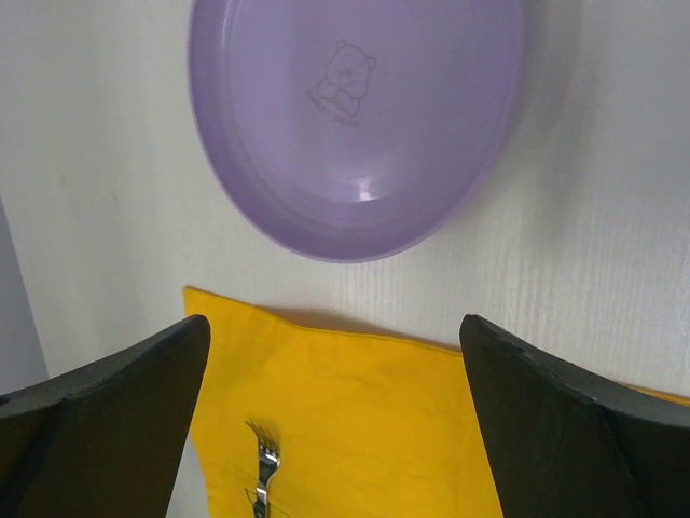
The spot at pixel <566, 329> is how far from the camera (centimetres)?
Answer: 20.9 centimetres
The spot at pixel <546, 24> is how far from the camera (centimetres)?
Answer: 17.9 centimetres
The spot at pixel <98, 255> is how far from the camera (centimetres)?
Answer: 43.6 centimetres
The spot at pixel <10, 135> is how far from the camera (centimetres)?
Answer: 47.1 centimetres
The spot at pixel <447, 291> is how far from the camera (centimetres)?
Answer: 23.8 centimetres
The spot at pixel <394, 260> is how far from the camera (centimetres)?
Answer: 25.1 centimetres
